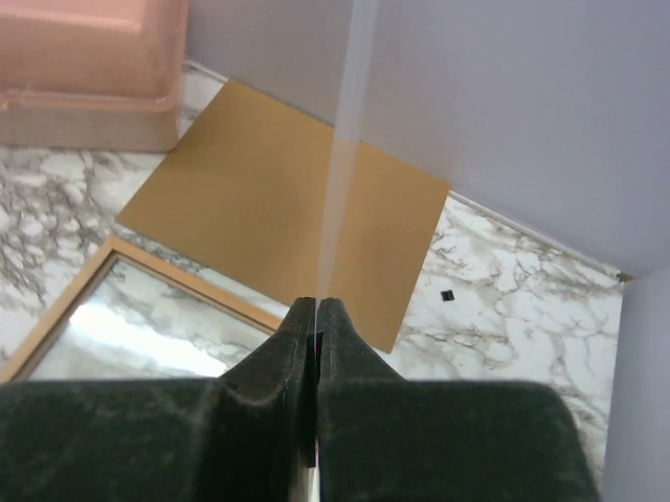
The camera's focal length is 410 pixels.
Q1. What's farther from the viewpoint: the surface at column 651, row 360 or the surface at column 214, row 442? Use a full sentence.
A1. Of the two, the surface at column 651, row 360 and the surface at column 214, row 442, the farther is the surface at column 651, row 360.

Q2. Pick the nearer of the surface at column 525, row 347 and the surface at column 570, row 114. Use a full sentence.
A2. Comparing the surface at column 525, row 347 with the surface at column 570, row 114, the nearer to the camera is the surface at column 570, row 114.

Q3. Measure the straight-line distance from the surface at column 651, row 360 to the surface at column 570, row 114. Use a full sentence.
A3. The surface at column 651, row 360 and the surface at column 570, row 114 sit about 37.5 centimetres from each other.

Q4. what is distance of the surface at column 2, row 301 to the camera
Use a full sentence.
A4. The range from the camera to the surface at column 2, row 301 is 47.6 centimetres.

